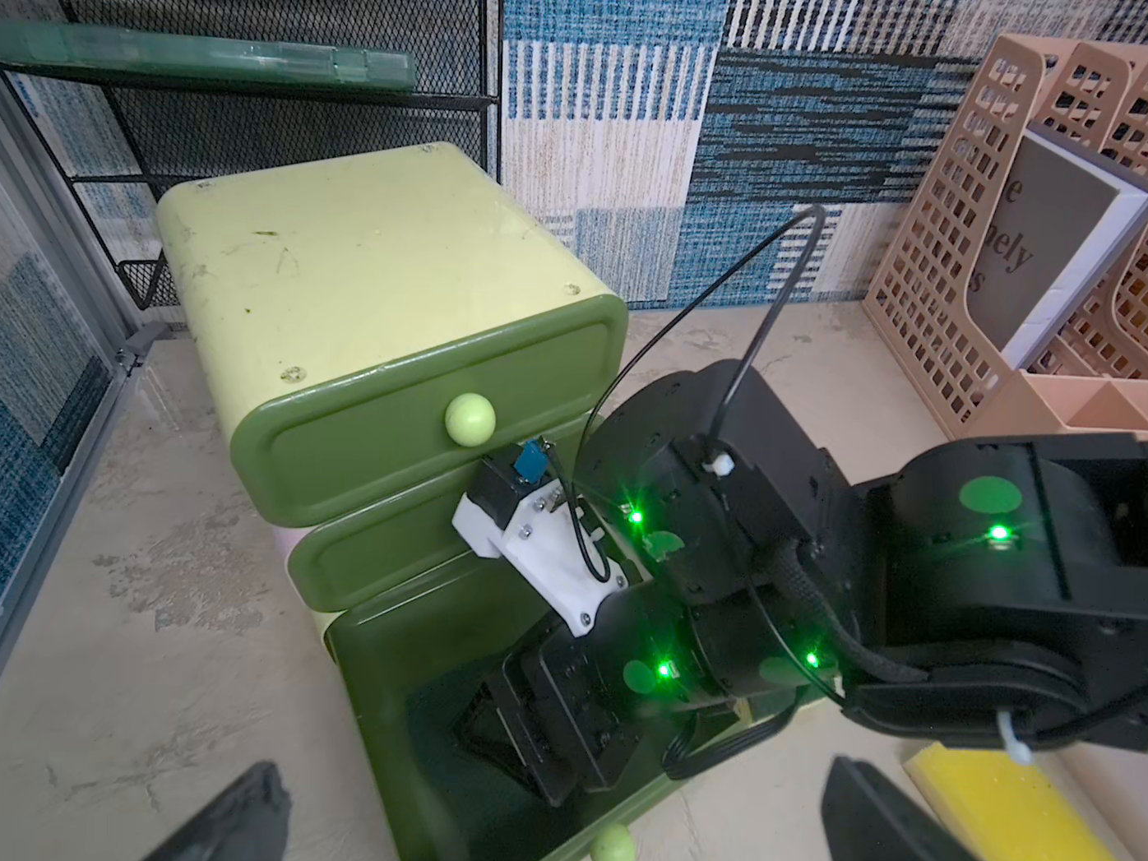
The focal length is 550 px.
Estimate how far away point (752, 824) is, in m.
0.334
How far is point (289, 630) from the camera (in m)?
0.395
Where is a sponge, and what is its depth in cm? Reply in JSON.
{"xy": [997, 803], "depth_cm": 33.6}
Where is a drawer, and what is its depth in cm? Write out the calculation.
Pixel: (351, 440)
Edge pixels: (241, 479), (620, 357)
Apparent size = √((620 − 241)² + (479 − 357)²) = 398 px
Real size ≈ 19.0 cm
Depth = focal length × real size ÷ apparent size = 550 × 19.0 ÷ 398 = 26.3 cm
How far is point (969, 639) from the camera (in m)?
0.153
